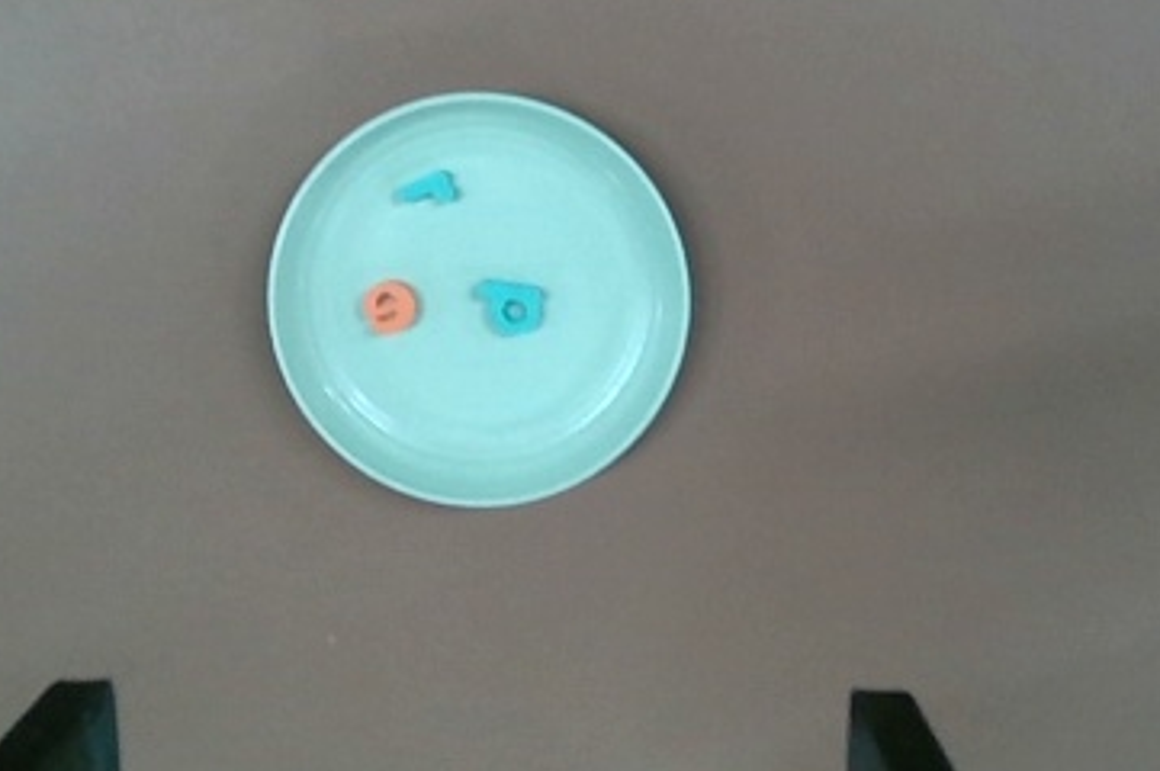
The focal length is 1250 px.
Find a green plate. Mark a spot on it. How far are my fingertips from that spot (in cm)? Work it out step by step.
Where the fingertips would meet: at (494, 718), depth: about 16.4 cm
Green plate: at (618, 342), depth: about 61.3 cm
Forward = object depth - fingertip depth = 61.3 - 16.4 = 44.9 cm
Right of the fingertips: about 3.1 cm
Down from the fingertips: about -2.2 cm
Straight-line distance = sqrt(forward^2 + right^2 + down^2) = sqrt(44.9^2 + 3.1^2 + (-2.2)^2) = 45.1 cm
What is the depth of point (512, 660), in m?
0.644
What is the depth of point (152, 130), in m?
0.598
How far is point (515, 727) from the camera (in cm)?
65.0
